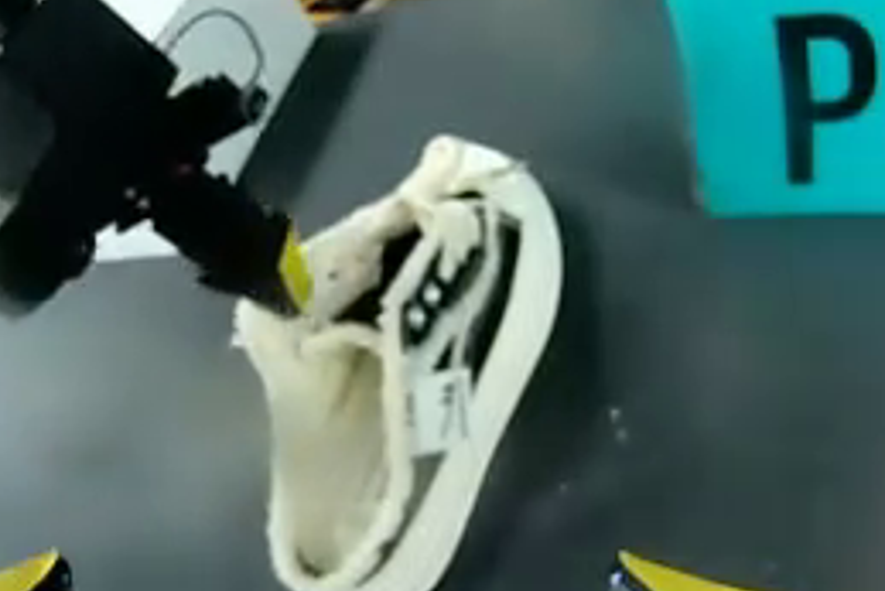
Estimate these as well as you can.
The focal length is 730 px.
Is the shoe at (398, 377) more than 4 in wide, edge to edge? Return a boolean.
True
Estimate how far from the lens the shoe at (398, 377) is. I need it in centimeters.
Roughly 29.1 cm.
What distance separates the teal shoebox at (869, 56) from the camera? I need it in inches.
The teal shoebox at (869, 56) sits about 9.3 in away.
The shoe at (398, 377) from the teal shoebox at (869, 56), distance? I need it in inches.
approx 9.9 in
